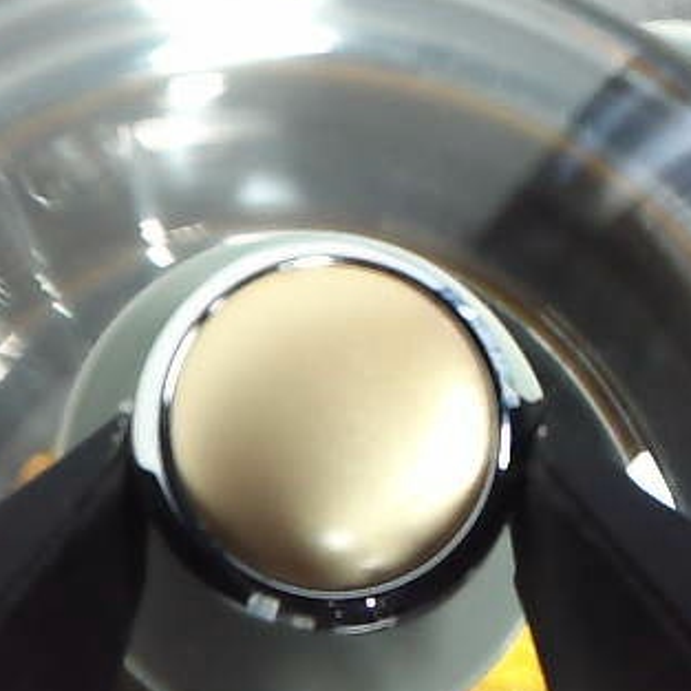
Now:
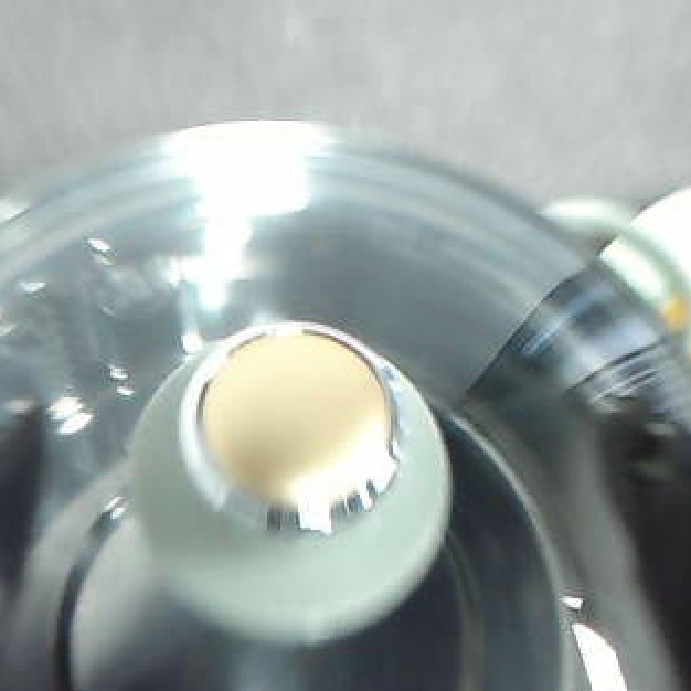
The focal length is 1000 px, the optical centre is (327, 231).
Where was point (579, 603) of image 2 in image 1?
on the gripper
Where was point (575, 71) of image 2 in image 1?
out of view
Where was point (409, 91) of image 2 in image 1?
out of view
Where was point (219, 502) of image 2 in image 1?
on the gripper
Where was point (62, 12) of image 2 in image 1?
out of view
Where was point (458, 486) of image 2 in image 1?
on the gripper
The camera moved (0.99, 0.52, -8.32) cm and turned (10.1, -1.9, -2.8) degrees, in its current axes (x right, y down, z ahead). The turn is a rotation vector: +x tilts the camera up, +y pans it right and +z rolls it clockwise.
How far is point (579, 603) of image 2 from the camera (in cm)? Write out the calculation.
Same point in image 1: it moves with the camera, so can't triangulate
Estimated depth ≈ 8.2 cm
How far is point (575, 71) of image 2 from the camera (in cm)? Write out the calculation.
Same point in image 1: out of view, so can't triangulate
Estimated depth ≈ 54.9 cm
